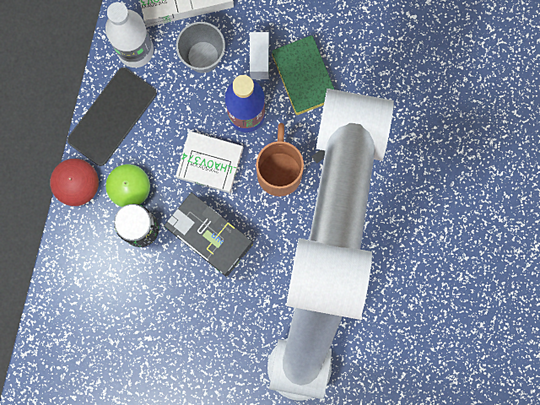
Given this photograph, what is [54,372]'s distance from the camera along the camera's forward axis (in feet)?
6.33

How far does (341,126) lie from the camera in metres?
1.45

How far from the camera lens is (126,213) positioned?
6.026 feet

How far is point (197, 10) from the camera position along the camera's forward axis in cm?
196.0

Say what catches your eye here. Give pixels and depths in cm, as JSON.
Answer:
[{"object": "sponge", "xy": [303, 74], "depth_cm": 195.1}, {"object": "box", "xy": [208, 234], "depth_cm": 187.5}]

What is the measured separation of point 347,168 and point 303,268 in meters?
0.16

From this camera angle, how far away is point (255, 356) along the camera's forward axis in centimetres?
193.1

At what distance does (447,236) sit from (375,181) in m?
0.14

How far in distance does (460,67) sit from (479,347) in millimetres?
454

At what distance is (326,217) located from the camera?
4.486 ft

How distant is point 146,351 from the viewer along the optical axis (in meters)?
1.93

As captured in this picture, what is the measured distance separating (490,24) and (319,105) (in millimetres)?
314

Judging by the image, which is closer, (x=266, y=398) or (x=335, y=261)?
(x=335, y=261)

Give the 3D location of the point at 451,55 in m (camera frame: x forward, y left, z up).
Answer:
(1.983, -0.297, 0.240)

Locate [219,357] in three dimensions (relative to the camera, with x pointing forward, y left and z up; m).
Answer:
(1.931, 0.080, -0.246)

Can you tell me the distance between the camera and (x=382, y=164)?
196.3cm

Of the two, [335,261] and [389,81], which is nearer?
[335,261]
